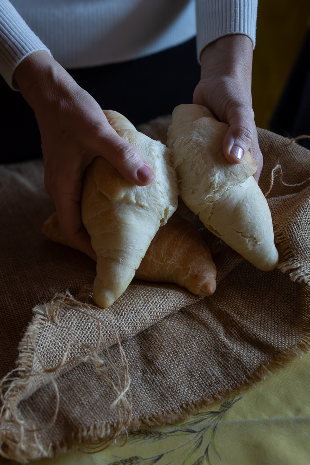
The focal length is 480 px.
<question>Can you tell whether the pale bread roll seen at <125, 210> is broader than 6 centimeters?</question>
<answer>yes</answer>
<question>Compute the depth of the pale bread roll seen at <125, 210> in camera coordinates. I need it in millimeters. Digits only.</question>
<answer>405</answer>
